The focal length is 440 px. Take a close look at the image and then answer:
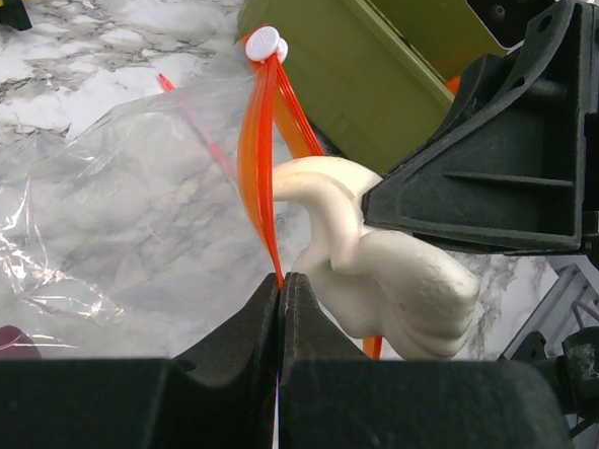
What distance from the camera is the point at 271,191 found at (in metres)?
0.149

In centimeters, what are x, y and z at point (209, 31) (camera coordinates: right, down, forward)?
(-10.8, -23.0, 52.5)

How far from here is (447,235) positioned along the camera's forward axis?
0.529ft

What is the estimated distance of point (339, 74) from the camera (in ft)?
1.504

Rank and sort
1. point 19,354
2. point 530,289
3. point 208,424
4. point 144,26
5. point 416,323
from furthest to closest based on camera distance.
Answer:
point 530,289 → point 144,26 → point 19,354 → point 416,323 → point 208,424

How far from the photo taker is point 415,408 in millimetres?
31

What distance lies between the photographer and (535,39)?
0.588 ft

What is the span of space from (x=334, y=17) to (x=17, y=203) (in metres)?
0.317

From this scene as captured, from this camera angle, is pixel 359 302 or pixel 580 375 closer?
pixel 359 302

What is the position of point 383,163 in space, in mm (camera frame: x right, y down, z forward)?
(96, -69, 502)

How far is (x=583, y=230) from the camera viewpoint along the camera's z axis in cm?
16.6

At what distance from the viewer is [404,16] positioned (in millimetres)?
634

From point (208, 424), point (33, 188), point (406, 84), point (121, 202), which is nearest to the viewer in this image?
point (208, 424)

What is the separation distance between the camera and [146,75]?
0.446 metres

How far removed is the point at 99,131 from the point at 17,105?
2.51 inches

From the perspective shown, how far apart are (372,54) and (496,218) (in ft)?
0.982

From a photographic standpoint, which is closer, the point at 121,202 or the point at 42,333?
the point at 42,333

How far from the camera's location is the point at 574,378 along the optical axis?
1.462 ft

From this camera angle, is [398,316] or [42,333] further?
[42,333]

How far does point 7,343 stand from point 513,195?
1.021 feet

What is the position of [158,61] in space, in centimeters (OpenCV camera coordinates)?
(-14.8, -17.2, 46.3)

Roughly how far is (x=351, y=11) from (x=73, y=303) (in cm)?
34.1

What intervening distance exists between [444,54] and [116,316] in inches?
22.15
